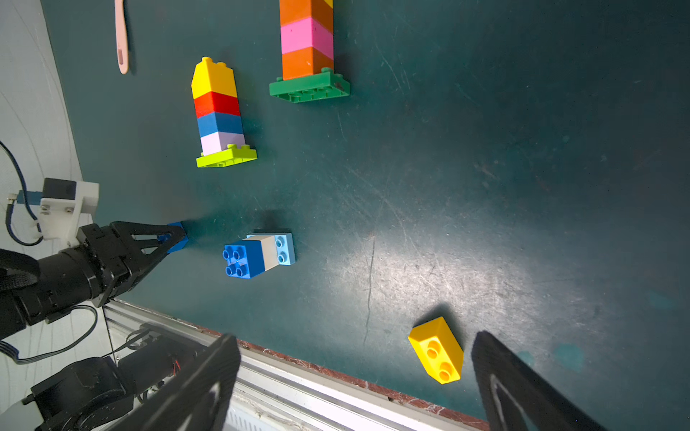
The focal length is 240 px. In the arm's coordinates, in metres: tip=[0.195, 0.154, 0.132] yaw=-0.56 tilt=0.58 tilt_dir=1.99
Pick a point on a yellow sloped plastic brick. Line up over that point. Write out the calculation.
Yellow sloped plastic brick: pixel (437, 347)
Going straight down, the gripper lands at: (423, 256)
Offset right in the image ~ 0.020 m
Offset up in the image ~ -0.054 m
Image right, in the arm's axes = (cos(yaw), sin(yaw)) = (cos(-0.56), sin(-0.56)) = (0.847, -0.531)
Image up, in the arm's axes = (-sin(yaw), cos(yaw)) = (0.531, 0.847)
Move = offset right * image right + offset up * image up = 0.020 * (0.847, -0.531) + (-0.054) * (0.531, 0.847) = (-0.012, -0.056) m
Target = tip + move = (0.195, 0.154) + (-0.012, -0.056) = (0.183, 0.098) m
Length of the move = sqrt((-0.012)**2 + (-0.056)**2) = 0.057 m
Lined up before moving (within 0.02 m)? 0.057 >= 0.02, so no
